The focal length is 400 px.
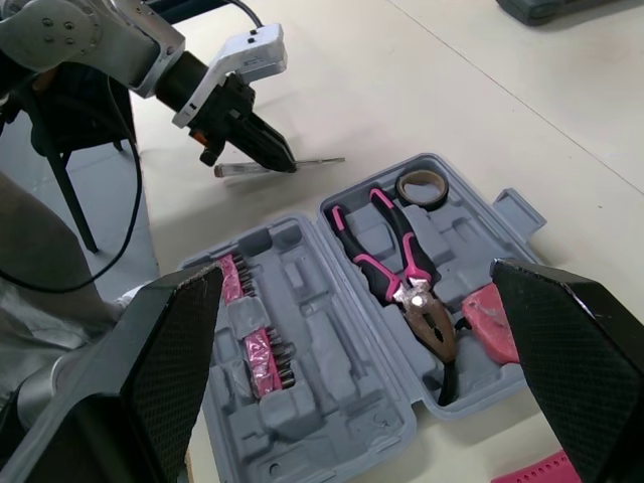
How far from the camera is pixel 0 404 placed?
381 millimetres

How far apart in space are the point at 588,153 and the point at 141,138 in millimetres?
485

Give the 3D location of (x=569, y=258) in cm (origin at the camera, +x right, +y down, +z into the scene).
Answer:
(17.6, 1.2, 27.9)

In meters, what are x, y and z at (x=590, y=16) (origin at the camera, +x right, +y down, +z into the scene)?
(0.307, -0.259, 0.449)

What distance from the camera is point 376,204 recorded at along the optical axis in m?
0.333

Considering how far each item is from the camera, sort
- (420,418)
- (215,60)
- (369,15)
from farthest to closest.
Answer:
(369,15) → (215,60) → (420,418)

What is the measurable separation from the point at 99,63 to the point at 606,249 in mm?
407

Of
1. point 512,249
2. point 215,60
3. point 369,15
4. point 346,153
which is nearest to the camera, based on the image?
point 512,249

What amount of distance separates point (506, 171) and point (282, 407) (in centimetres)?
26.3

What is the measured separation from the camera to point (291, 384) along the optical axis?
10.17 inches

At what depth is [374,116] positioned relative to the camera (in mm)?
421

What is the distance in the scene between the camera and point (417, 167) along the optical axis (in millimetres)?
347

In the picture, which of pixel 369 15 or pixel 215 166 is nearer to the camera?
pixel 215 166

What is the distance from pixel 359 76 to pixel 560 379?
1.498ft

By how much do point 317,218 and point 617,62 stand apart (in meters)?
0.348

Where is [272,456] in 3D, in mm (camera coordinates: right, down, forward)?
(-31, 131, 239)

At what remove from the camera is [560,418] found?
0.075 meters

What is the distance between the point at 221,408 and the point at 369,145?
10.71 inches

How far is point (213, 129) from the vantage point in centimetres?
35.4

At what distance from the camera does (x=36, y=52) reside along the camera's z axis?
27.7cm

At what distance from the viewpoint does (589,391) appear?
6.7cm

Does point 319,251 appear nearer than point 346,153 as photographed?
Yes
